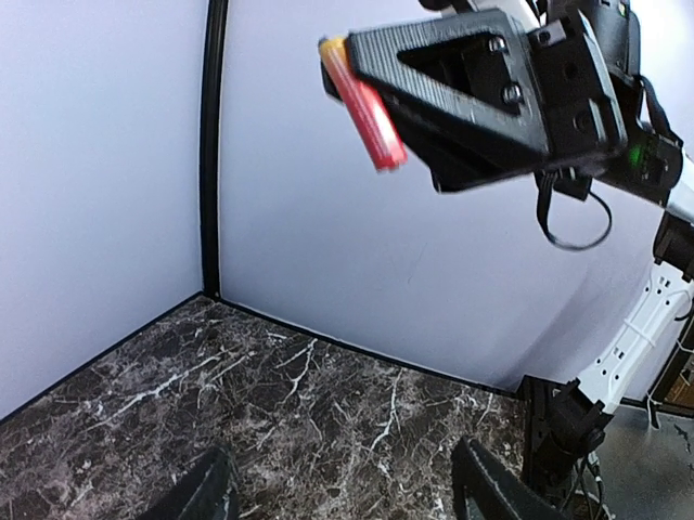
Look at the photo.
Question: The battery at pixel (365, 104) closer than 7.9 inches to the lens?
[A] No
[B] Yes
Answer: [B] Yes

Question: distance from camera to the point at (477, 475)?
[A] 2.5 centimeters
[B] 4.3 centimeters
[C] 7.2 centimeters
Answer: [C] 7.2 centimeters

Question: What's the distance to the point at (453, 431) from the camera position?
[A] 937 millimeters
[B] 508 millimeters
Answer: [B] 508 millimeters

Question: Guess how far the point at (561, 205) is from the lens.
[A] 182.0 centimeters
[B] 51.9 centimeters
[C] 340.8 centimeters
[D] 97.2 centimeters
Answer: [B] 51.9 centimeters

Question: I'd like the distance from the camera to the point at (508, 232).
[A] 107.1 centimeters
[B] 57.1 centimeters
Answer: [B] 57.1 centimeters

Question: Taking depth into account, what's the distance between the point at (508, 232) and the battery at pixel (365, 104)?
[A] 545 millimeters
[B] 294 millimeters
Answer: [A] 545 millimeters

